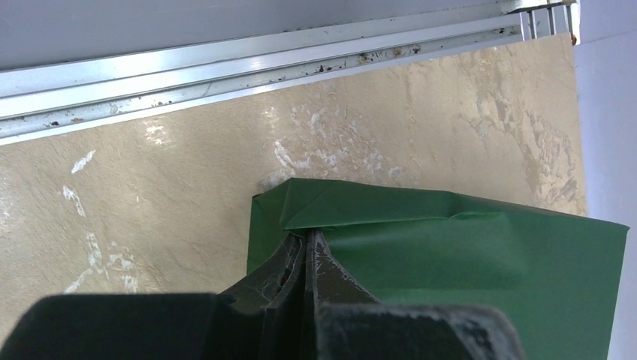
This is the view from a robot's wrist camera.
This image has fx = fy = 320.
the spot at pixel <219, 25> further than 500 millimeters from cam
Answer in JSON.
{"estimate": false}
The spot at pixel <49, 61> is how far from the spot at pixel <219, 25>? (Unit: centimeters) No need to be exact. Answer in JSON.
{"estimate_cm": 11}
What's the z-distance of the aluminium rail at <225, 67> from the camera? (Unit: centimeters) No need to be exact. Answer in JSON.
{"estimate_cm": 21}
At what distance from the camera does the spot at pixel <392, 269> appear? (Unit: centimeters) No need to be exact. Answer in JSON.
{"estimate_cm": 18}
